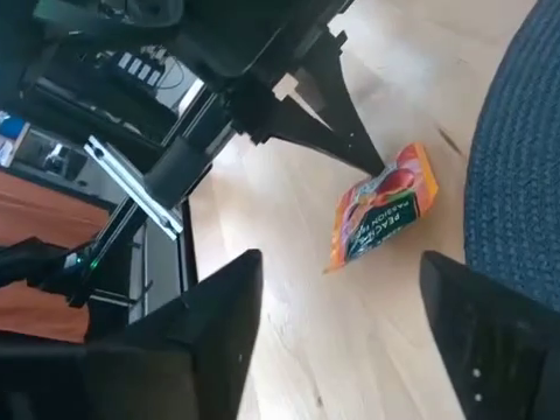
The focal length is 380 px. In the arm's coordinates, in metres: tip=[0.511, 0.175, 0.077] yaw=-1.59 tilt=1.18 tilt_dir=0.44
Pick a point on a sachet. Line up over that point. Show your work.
Sachet: at (382, 216)
Spot straight below the gripper: (477, 330)
Gap right in the picture ≈ -0.026 m
Gap up in the picture ≈ 0.060 m
Picture right, in the arm's axes = (cos(yaw), sin(yaw)) = (cos(-1.59), sin(-1.59)) = (-0.019, -1.000)
Picture up, in the arm's axes = (-sin(yaw), cos(yaw)) = (1.000, -0.019)
Move = gap right * picture right + gap up * picture up = -0.026 * (-0.019, -1.000) + 0.060 * (1.000, -0.019) = (0.060, 0.025) m
Target = tip + move = (0.511, 0.175) + (0.060, 0.025) = (0.571, 0.200) m
Length of the move = sqrt(0.060^2 + 0.025^2) = 0.065 m
Lined up already (within 0.02 m)? 0.065 >= 0.02, so no
